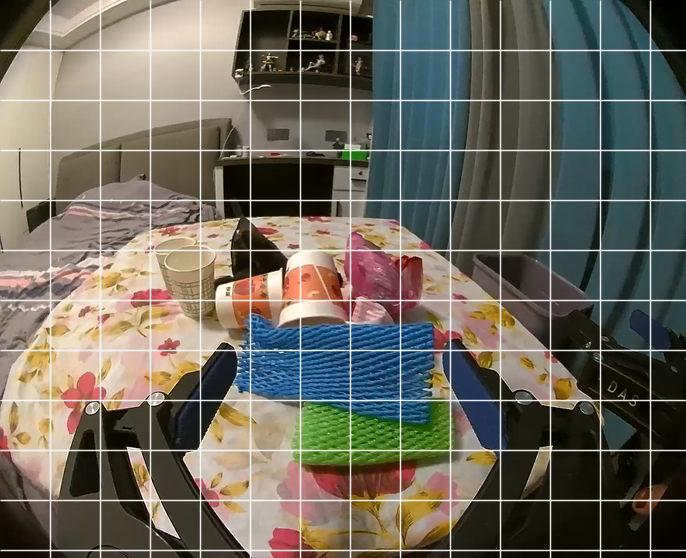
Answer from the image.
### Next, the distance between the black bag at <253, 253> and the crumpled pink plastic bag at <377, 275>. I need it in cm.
15.1 centimetres

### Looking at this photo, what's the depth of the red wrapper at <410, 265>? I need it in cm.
33.3 centimetres

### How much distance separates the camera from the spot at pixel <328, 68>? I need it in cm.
147.3 centimetres

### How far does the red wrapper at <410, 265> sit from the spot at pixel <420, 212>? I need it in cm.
69.1 centimetres

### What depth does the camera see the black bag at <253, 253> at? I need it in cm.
30.4 centimetres

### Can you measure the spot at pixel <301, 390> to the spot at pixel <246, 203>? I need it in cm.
175.3 centimetres

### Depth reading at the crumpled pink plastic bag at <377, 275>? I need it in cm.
26.3 centimetres

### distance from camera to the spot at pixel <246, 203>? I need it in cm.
173.0 centimetres

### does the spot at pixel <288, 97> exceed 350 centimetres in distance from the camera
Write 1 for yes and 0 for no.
0

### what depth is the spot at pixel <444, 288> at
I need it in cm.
43.3 centimetres

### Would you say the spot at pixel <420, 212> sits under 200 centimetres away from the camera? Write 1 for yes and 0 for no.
1

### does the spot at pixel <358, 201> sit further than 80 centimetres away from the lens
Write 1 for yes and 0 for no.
1

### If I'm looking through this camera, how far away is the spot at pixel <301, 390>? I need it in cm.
20.2 centimetres

